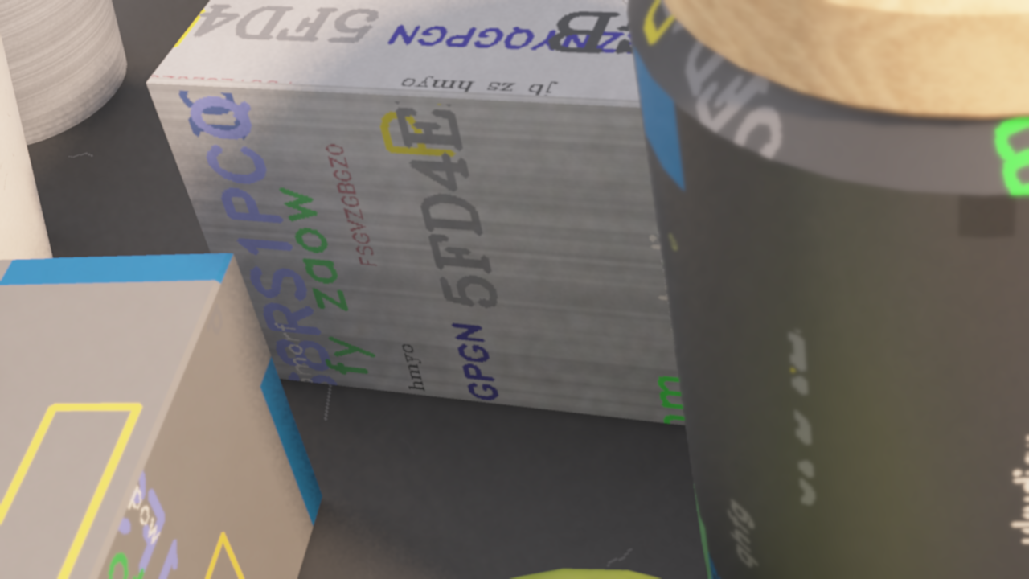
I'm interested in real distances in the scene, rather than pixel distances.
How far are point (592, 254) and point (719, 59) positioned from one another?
121mm

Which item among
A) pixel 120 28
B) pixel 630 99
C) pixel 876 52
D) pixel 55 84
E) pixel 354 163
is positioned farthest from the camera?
pixel 120 28

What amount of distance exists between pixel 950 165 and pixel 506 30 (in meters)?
0.142

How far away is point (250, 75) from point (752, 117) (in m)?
0.144

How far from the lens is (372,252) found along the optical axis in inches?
12.15

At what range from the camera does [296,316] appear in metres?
0.328

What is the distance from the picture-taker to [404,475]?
31.8 centimetres

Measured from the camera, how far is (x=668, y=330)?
29.9 centimetres

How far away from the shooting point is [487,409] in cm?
32.8

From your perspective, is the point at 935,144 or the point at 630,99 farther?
the point at 630,99

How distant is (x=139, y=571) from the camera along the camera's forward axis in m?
0.240

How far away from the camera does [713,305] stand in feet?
0.626

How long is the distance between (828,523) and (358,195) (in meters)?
0.129

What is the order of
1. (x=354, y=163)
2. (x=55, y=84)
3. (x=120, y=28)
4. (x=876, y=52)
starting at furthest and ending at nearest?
(x=120, y=28) > (x=55, y=84) > (x=354, y=163) > (x=876, y=52)

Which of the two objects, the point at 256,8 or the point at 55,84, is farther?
the point at 55,84

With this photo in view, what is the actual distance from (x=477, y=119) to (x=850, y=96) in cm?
12.7

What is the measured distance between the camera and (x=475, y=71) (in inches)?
11.03

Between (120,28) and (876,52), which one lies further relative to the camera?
(120,28)

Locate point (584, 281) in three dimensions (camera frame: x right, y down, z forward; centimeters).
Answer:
(1.3, -0.1, 29.7)

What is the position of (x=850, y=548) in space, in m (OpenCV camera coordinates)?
(0.041, 0.031, 0.199)

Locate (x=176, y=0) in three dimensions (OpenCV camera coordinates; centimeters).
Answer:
(-9.7, -8.3, 47.3)

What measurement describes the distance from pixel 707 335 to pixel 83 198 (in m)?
0.248

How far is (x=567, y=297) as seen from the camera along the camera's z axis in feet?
0.987
